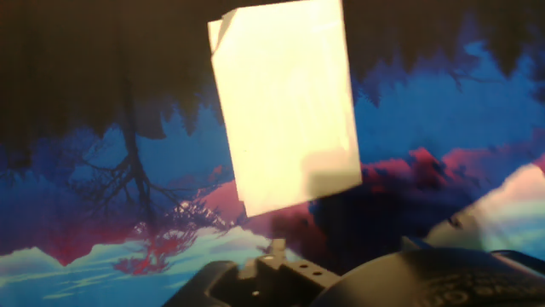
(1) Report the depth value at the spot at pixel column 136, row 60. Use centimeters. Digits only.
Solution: 44.6
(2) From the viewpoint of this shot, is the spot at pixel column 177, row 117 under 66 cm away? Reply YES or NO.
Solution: YES
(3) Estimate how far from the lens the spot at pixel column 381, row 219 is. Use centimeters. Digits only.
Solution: 45.8
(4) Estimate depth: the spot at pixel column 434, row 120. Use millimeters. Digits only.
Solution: 440
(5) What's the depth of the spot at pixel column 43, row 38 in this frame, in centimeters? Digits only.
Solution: 44.8
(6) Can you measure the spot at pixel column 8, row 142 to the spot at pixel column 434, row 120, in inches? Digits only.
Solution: 19.8
